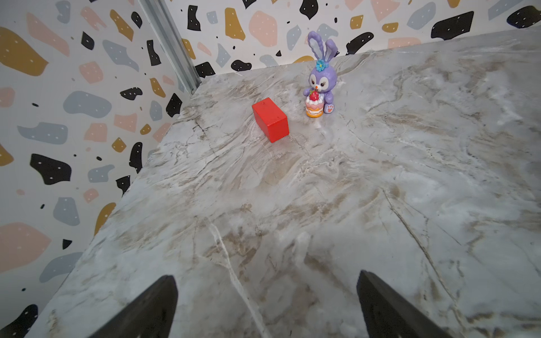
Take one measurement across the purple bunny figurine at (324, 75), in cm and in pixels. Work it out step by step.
Real size ≈ 3.4 cm
Edge pixels: (310, 74), (337, 76)
Apparent size = sqrt((337 - 310)^2 + (76 - 74)^2) = 27 px
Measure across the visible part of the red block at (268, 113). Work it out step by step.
Real size ≈ 6.1 cm
Edge pixels: (262, 100), (281, 138)
Apparent size = sqrt((281 - 262)^2 + (138 - 100)^2) = 42 px
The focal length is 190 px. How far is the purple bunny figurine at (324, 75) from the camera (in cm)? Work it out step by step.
Distance from the camera = focal length * real size / apparent size = 190 * 3.4 / 27 = 23.9 cm
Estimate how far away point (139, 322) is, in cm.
6.8
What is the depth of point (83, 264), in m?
0.210
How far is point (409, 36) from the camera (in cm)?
34.5
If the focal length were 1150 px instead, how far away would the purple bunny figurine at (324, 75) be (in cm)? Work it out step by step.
Distance from the camera = focal length * real size / apparent size = 1150 * 3.4 / 27 = 144.8 cm
